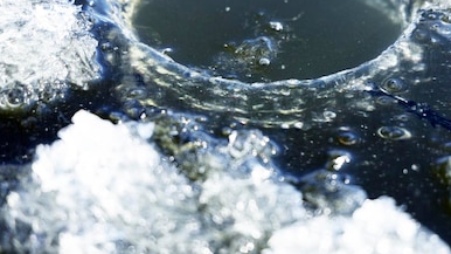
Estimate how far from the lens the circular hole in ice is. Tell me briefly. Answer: That's 80.1 centimetres.
